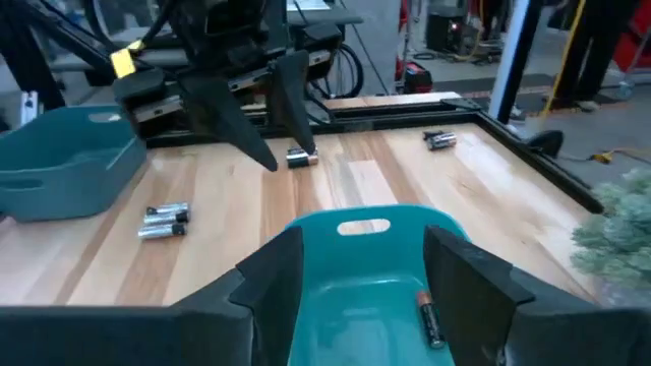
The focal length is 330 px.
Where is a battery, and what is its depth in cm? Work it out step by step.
Pixel: (166, 230)
Endpoints: (138, 233), (185, 228)
Size in pixels = √((185 − 138)² + (233 − 228)²) = 47 px
Real size ≈ 5.2 cm
Depth = focal length × real size / size in pixels = 330 × 5.2 / 47 = 36.5 cm
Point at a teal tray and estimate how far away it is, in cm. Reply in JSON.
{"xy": [360, 329], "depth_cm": 27.7}
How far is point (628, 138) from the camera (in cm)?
238.7
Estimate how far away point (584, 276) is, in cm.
32.2
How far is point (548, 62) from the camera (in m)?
3.898
